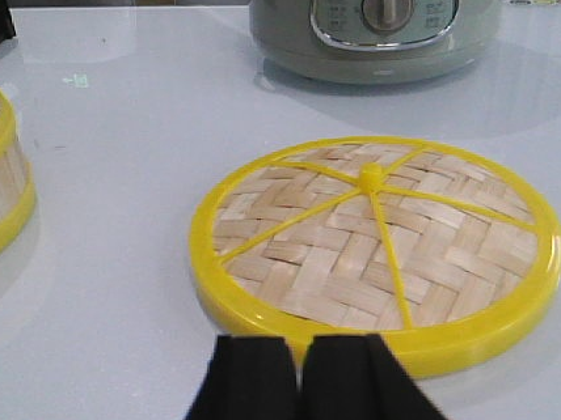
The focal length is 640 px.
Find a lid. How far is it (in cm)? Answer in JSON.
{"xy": [375, 253], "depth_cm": 34.2}
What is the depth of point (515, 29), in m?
0.736
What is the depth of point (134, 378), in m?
0.318
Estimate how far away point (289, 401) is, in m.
0.092
